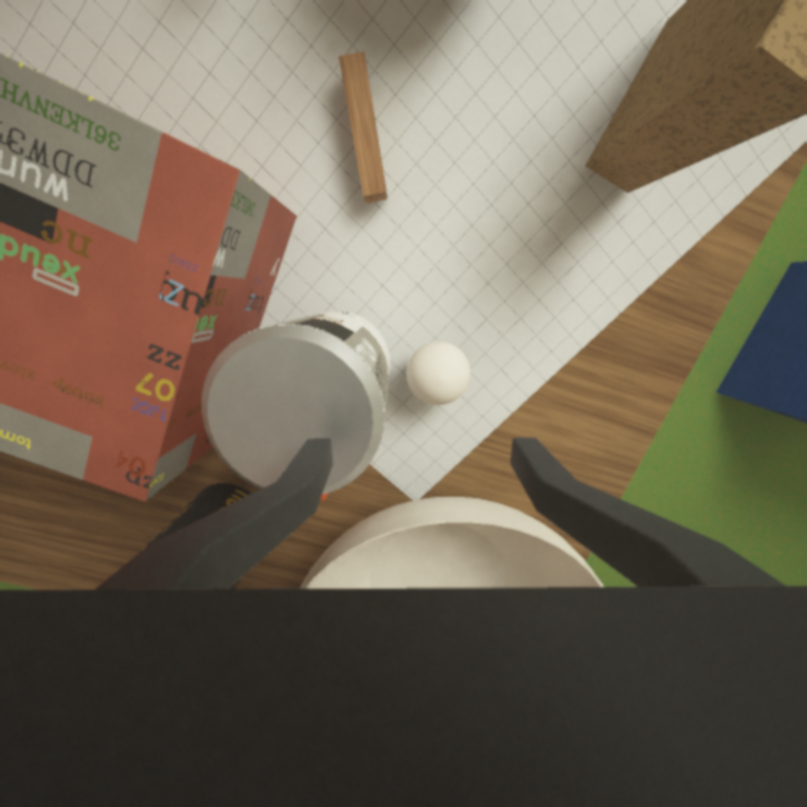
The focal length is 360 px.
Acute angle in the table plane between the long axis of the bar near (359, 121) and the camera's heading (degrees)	6°
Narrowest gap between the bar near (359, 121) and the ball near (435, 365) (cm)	9 centimeters
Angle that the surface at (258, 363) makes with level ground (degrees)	0°
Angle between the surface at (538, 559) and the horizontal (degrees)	38°
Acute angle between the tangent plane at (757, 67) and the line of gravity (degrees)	0°
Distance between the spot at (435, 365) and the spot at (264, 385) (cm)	11 centimeters
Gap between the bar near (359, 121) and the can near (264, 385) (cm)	6 centimeters
